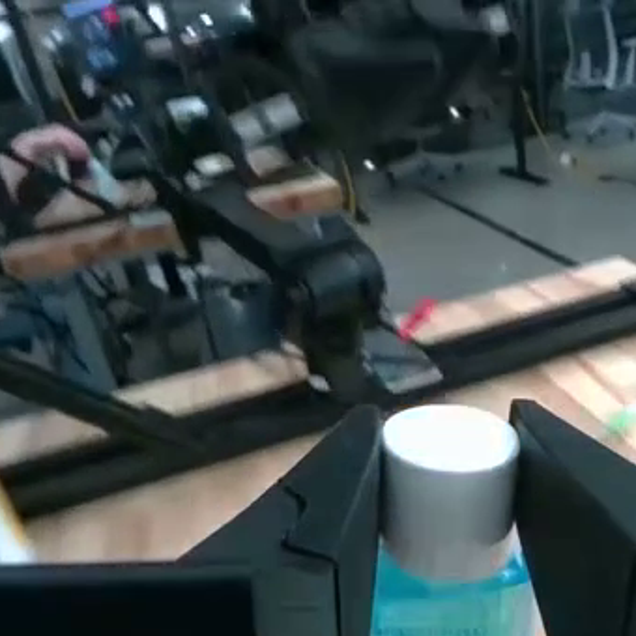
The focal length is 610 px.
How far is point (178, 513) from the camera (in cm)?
45.7
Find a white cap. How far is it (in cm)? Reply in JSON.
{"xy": [451, 446], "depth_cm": 9.6}
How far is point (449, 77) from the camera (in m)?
0.281
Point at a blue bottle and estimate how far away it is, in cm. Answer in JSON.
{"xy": [451, 608], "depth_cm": 9.6}
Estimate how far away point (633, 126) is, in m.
4.924
